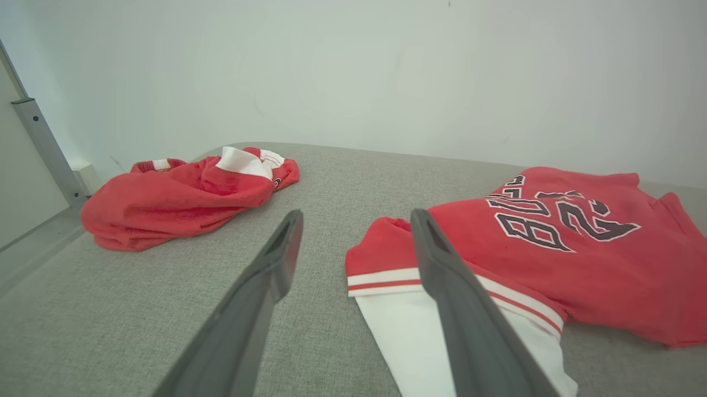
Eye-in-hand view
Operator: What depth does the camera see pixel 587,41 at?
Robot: 492 mm
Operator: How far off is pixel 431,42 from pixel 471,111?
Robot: 170 mm
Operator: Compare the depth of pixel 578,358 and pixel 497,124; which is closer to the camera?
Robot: pixel 578,358
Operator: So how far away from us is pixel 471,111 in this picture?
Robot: 586 mm
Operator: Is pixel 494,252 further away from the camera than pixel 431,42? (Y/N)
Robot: N
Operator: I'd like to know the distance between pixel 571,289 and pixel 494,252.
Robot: 59 mm
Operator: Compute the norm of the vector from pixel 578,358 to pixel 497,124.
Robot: 538 mm
